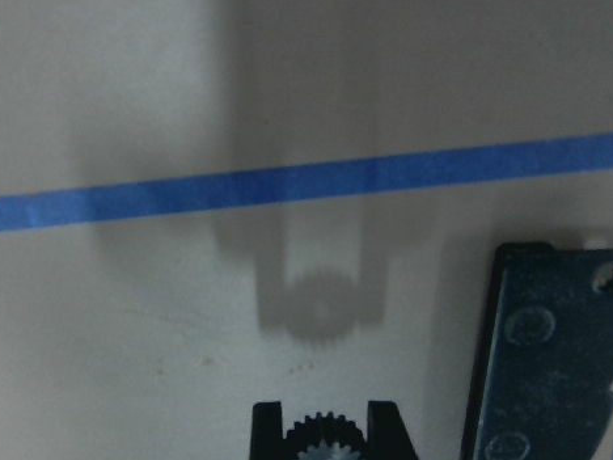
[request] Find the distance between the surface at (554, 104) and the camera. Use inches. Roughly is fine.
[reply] 6 in
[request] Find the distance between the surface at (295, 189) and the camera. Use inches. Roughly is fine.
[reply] 6 in
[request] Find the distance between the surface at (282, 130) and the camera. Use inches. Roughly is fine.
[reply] 6 in
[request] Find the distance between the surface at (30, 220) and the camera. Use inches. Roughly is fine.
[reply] 6 in
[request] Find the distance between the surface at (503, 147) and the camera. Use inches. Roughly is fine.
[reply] 6 in
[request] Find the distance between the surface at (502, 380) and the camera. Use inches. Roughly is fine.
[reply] 7 in
